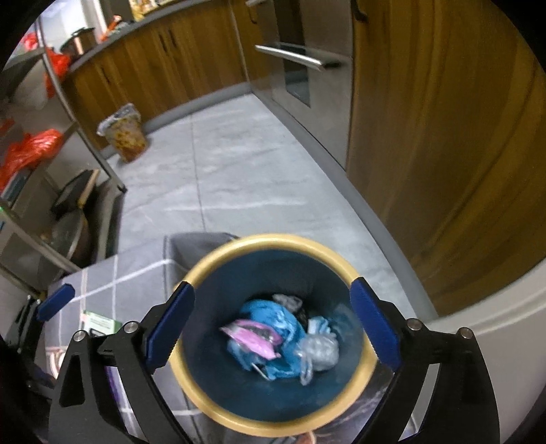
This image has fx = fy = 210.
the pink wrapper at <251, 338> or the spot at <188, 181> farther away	spot at <188, 181>
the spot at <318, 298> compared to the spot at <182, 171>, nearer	spot at <318, 298>
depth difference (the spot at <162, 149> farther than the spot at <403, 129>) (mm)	740
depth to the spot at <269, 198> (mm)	680
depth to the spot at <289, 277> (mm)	345
